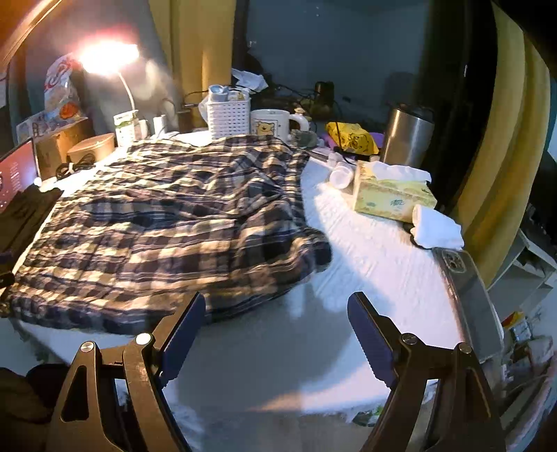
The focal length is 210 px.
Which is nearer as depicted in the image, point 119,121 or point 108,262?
point 108,262

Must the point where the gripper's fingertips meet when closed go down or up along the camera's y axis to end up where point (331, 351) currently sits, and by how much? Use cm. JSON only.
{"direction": "down", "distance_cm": 5.8}

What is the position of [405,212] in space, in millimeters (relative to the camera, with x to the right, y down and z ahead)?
(182, -36, 263)

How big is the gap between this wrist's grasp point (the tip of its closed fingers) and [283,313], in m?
0.059

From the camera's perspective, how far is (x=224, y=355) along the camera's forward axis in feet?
0.484

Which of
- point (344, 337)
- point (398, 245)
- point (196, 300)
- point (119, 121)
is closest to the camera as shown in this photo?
point (196, 300)

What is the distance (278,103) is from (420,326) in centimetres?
64.7

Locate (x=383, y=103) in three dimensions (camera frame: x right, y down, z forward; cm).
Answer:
(40.2, -50.7, 61.9)

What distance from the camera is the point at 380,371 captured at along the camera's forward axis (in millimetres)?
67

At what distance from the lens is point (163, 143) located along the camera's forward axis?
0.440m

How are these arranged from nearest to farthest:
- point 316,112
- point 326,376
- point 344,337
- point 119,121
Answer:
1. point 326,376
2. point 344,337
3. point 119,121
4. point 316,112

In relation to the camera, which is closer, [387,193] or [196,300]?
[196,300]

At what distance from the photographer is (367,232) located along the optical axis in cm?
26.4

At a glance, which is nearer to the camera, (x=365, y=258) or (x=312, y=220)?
(x=365, y=258)

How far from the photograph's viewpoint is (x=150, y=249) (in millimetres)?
209

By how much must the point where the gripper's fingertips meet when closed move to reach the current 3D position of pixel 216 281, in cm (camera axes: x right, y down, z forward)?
(-4.7, -0.3, 2.5)

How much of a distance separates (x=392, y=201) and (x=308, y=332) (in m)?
0.209

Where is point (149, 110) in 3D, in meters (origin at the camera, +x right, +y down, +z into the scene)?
(-0.371, -0.369, 0.459)

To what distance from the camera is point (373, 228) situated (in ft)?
0.887

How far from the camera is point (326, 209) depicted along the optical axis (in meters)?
0.297

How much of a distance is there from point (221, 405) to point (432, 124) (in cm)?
44.8

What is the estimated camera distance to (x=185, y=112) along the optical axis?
46.0 centimetres

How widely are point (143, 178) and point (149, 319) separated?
1.078 ft

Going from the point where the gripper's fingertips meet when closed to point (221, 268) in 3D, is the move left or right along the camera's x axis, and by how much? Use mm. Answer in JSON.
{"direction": "left", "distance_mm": 51}

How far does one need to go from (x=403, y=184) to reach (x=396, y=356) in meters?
0.261

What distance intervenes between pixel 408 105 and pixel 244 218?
12.65 inches

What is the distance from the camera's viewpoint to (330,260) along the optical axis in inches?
7.39
